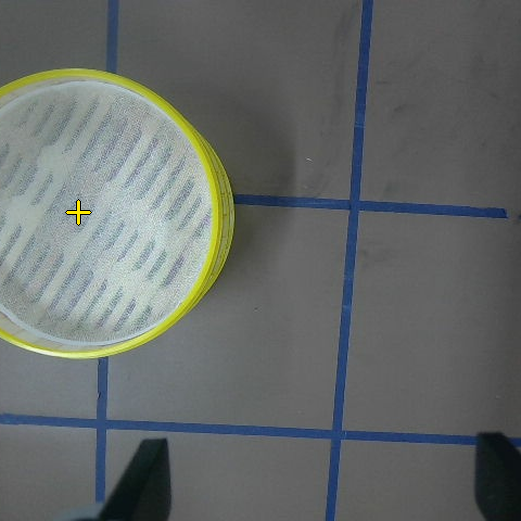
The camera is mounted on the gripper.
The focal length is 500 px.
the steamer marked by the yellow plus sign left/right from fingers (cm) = left 18
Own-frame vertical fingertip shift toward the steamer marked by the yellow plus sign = up
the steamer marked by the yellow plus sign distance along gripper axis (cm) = 26
